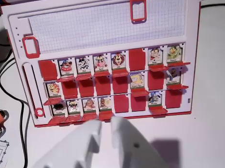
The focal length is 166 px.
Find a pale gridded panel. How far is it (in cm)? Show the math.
Position in the image: (100, 22)
Endpoints: (34, 34), (184, 14)
Span in pixels = sqrt((184 - 34)**2 + (34 - 14)**2) = 151 px
Actual span ~ 24.3 cm
Distance from the camera = focal length * actual span / span in pixels = 166 * 24.3 / 151 = 26.7 cm
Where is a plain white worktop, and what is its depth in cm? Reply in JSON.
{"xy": [221, 139], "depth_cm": 29.7}
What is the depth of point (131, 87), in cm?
30.7
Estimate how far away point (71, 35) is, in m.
0.279
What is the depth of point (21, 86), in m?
0.397
